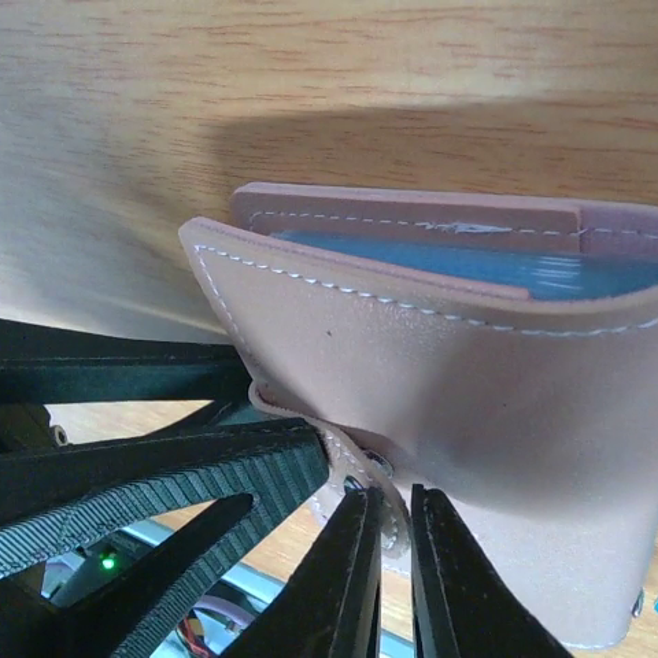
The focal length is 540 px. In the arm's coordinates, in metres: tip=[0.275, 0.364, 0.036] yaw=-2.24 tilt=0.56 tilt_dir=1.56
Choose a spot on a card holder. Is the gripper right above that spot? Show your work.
Card holder: at (479, 398)
Spot straight below the gripper: (397, 512)
Gap right in the picture ≈ 0.010 m
Gap up in the picture ≈ 0.033 m
Picture right, in the arm's axes = (cos(yaw), sin(yaw)) = (cos(-2.24), sin(-2.24)) = (-0.620, -0.784)
Picture up, in the arm's axes = (-sin(yaw), cos(yaw)) = (0.784, -0.620)
Move = gap right × picture right + gap up × picture up = 0.010 × (-0.620, -0.784) + 0.033 × (0.784, -0.620) = (0.020, -0.028) m
Target = tip + move = (0.275, 0.364) + (0.020, -0.028) = (0.295, 0.336) m
Length of the move = √(0.020² + (-0.028)²) = 0.034 m
Lined up (within 0.02 m)? 0.034 ≥ 0.02, so no
